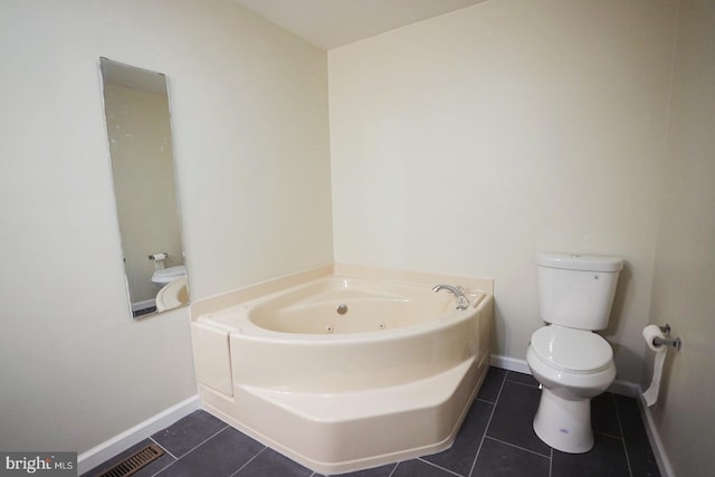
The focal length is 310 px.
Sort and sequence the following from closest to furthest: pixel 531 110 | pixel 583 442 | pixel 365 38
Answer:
pixel 583 442 → pixel 531 110 → pixel 365 38

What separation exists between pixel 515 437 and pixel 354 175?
1.97 metres

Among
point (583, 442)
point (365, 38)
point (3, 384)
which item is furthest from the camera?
point (365, 38)

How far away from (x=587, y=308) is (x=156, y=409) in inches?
91.8

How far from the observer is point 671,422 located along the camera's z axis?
1245mm

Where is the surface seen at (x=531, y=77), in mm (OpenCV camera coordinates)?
(1020, -945, 1815)

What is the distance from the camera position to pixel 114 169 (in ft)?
4.57

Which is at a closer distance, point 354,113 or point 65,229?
point 65,229

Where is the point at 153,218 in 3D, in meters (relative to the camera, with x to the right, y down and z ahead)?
(-1.02, -0.10, 1.55)

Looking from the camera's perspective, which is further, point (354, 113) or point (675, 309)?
point (354, 113)

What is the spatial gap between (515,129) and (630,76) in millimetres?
559

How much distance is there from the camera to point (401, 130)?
2260 mm

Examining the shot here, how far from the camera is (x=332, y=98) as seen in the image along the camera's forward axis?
8.34ft

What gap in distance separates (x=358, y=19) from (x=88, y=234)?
197 centimetres

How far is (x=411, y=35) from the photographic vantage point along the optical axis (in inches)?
83.8

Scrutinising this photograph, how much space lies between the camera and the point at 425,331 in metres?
1.50

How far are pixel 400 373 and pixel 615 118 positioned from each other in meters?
1.75

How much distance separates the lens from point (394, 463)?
4.51 ft

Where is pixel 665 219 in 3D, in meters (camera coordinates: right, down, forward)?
(1.51, -0.09, 1.52)

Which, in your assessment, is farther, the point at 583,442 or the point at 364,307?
the point at 364,307

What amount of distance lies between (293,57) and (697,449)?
2798mm

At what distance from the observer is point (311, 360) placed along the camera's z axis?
143cm

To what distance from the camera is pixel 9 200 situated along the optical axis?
1136 mm
